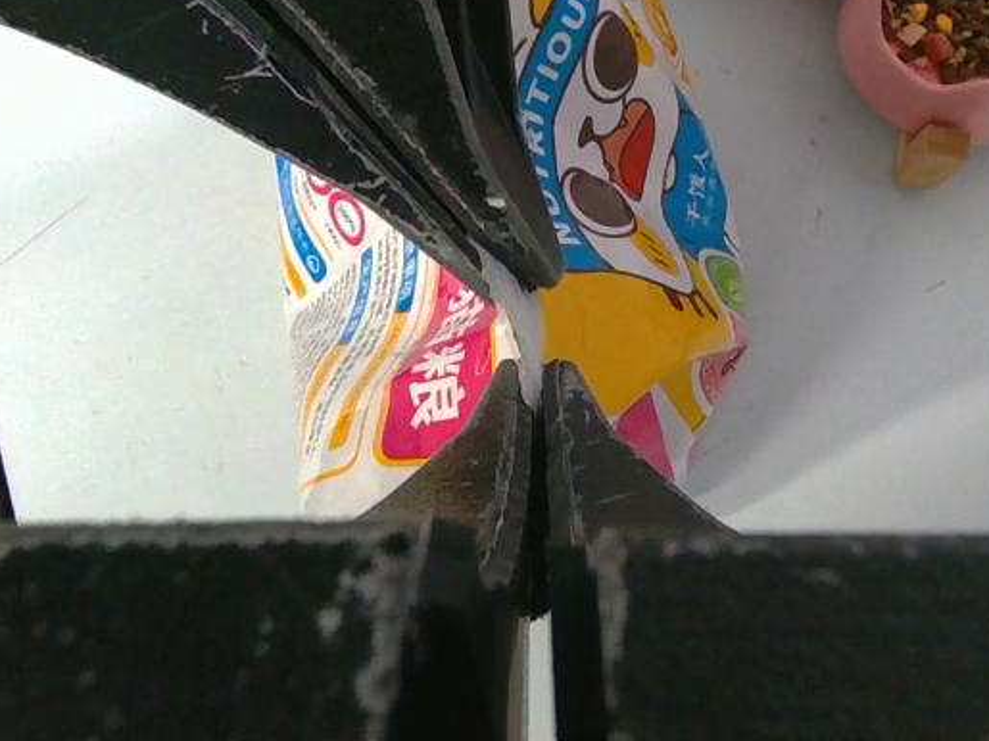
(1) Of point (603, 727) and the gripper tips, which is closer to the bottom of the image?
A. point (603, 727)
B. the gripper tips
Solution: A. point (603, 727)
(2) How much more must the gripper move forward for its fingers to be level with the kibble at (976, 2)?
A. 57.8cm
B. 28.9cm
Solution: B. 28.9cm
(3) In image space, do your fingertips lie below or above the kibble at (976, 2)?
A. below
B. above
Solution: A. below
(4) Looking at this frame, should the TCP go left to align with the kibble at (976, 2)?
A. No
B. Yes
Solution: A. No
